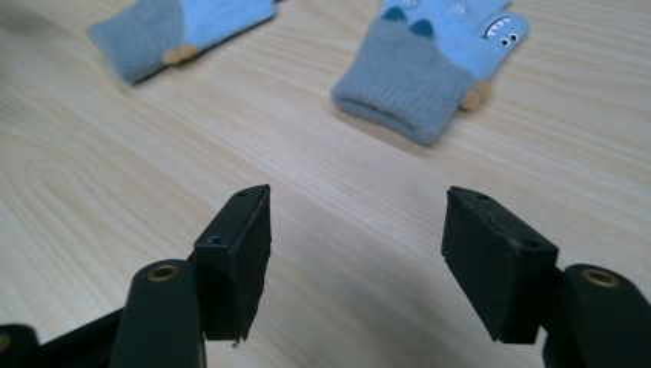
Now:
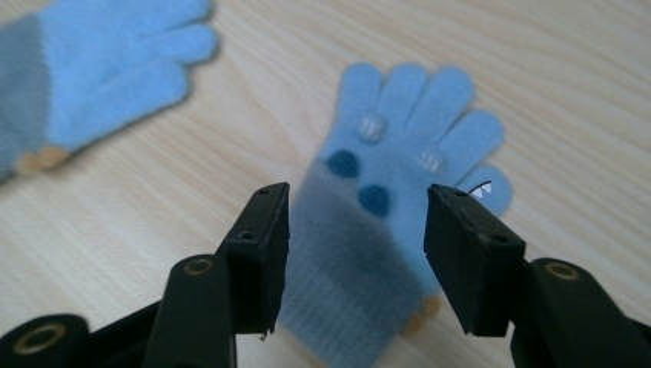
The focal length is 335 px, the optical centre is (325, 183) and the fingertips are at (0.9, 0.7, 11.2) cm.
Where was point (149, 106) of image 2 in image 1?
[249, 20]
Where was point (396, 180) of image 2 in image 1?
[435, 17]
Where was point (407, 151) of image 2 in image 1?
[439, 7]
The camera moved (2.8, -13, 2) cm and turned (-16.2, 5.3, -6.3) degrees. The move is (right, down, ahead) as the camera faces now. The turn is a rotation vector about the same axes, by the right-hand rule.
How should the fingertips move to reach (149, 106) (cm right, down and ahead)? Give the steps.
Match in image 1: (249, 20)
Lens distortion: small
With the camera's turn undone = (249, 20) rotated by (16.2, -5.3, 6.3) degrees = (224, -139)
Parallax in y = -139 - 106 = -245 px
Pixels from centre = -139 - 183 = -322 px
Depth = (focal length * move down - pixels from centre * move ahead) / parallax = (335 * (-13) - (-322) * 2) / (-245) = (-4355 - (-644)) / (-245) = -3711 / (-245) = 15.1 cm
Right of the camera = (x - centre x) * depth / focal length = (149 - 325) * 15.1 / 335 = -7.9 cm
Down from the camera = (y - centre y) * depth / focal length = (106 - 183) * 15.1 / 335 = -3.5 cm
Offset = (right, down, depth) - fingertips = (-7.9, -3.5, 15.1) - (0.9, 0.7, 11.2) = (-8.8, -4.2, 3.9) cm
Between the fingers? no
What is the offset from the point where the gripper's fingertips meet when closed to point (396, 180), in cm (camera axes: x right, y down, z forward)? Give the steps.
Match in image 1: (435, 17)
Lens distortion: small
With the camera's turn undone = (435, 17) rotated by (16.2, -5.3, 6.3) degrees = (446, -101)
Parallax in y = -101 - 180 = -281 px
Pixels from centre = -101 - 183 = -284 px
Depth = (focal length * move down - pixels from centre * move ahead) / parallax = (335 * (-13) - (-284) * 2) / (-281) = (-4355 - (-568)) / (-281) = -3787 / (-281) = 13.5 cm
Right of the camera = (x - centre x) * depth / focal length = (396 - 325) * 13.5 / 335 = 2.9 cm
Down from the camera = (y - centre y) * depth / focal length = (180 - 183) * 13.5 / 335 = -0.1 cm
Offset = (right, down, depth) - fingertips = (2.9, -0.1, 13.5) - (0.9, 0.7, 11.2) = (2.0, -0.8, 2.3) cm
Between the fingers? no
